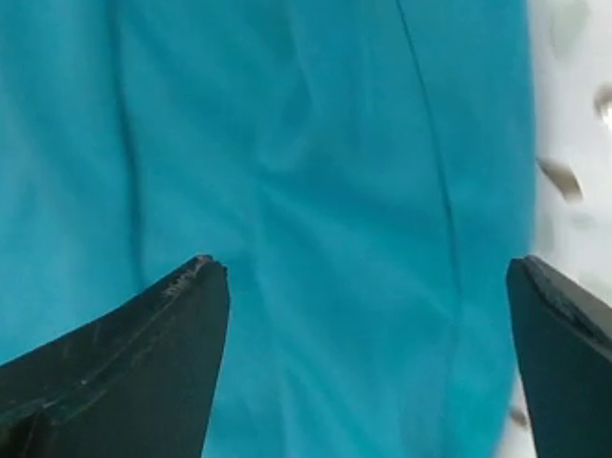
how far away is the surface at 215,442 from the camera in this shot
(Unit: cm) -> 31
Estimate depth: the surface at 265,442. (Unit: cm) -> 30
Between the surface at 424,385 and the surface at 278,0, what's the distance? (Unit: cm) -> 14
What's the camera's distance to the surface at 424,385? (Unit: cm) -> 27
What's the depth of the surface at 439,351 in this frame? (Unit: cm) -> 26
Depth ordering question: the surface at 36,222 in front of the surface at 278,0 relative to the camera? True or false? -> False
